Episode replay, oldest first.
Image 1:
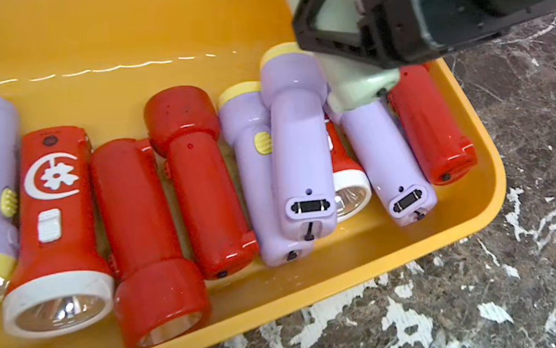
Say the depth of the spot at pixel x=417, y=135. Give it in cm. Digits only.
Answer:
29
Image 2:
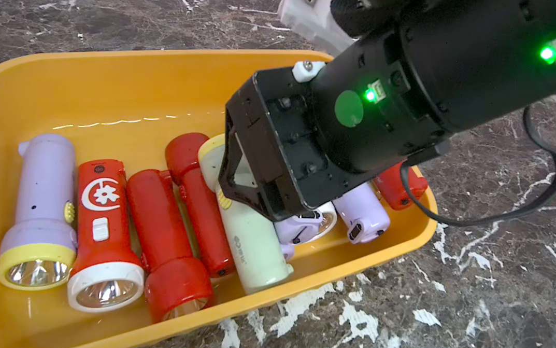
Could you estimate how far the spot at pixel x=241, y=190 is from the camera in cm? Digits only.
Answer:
22
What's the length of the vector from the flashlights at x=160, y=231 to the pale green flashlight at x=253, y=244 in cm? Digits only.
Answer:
8
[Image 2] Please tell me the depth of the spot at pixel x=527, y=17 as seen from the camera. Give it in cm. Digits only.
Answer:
10
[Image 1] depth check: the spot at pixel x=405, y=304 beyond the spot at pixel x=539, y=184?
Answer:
No
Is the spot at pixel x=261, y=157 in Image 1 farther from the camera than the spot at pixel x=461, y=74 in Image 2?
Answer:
Yes
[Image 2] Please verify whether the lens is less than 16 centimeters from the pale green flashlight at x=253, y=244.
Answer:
No
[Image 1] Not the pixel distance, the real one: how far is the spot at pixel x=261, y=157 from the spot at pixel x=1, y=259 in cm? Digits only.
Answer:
14
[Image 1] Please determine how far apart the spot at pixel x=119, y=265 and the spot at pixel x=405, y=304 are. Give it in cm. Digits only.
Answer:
18
